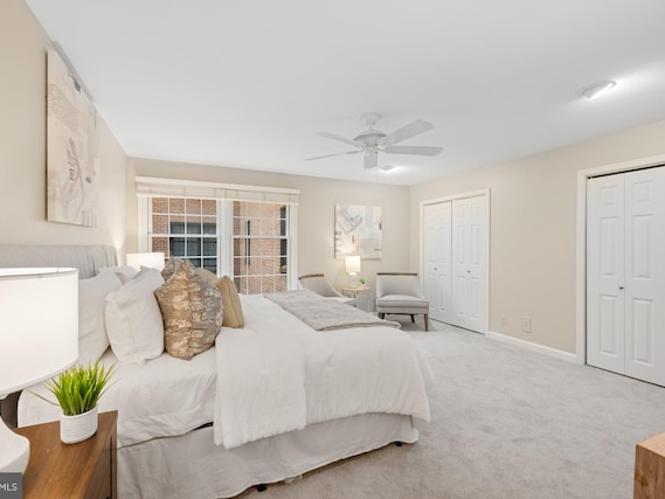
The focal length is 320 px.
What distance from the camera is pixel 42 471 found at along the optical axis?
0.85 m

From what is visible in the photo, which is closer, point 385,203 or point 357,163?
point 357,163

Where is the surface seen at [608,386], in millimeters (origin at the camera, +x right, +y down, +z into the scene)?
(2515, 1253, 3093)

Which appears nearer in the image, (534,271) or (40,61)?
(40,61)

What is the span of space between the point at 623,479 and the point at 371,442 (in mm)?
1373

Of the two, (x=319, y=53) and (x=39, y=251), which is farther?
(x=319, y=53)

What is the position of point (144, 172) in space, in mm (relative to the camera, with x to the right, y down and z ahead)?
(-2474, -1011, 4079)

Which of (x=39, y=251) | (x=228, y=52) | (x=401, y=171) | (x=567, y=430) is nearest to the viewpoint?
(x=39, y=251)

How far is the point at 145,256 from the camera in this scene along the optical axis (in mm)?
3399

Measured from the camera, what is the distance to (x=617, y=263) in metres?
3.41

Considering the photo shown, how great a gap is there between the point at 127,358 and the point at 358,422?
1.32 meters

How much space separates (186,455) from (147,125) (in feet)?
9.43

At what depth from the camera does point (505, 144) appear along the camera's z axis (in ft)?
12.2

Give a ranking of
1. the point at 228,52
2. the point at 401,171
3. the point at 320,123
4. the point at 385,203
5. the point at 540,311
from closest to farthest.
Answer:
the point at 228,52 → the point at 320,123 → the point at 540,311 → the point at 401,171 → the point at 385,203

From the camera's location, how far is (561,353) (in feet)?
12.4

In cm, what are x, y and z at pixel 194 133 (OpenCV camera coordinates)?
(-143, -120, 325)

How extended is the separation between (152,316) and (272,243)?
3.47 meters

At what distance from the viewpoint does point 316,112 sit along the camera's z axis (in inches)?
109

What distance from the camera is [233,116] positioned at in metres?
2.84

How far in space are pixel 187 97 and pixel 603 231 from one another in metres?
4.22

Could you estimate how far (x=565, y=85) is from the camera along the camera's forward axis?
7.88 ft

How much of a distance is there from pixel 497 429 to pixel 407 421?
2.41 ft

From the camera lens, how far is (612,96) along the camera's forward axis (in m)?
2.59
